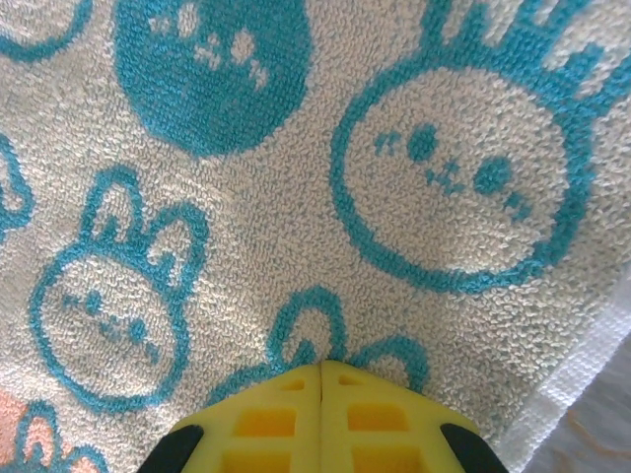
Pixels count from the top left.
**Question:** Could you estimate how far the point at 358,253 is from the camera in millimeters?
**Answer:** 89 mm.

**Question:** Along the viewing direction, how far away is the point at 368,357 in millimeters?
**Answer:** 91 mm.

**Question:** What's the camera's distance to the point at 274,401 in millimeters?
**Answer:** 72 mm.

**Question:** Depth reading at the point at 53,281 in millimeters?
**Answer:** 116 mm.

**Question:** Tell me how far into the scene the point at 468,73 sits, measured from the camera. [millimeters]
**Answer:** 79 mm.

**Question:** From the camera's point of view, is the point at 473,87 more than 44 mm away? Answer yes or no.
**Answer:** Yes.

